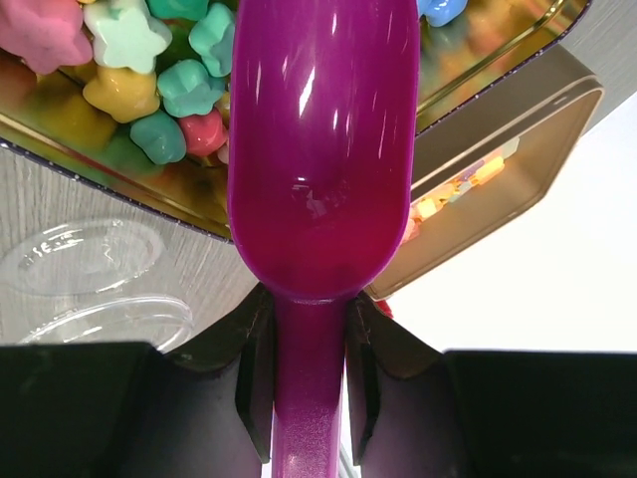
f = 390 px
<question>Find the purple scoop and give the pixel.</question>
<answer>(319,149)</answer>
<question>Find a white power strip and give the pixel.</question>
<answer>not found</answer>
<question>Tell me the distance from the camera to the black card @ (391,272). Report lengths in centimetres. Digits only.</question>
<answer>not in view</answer>
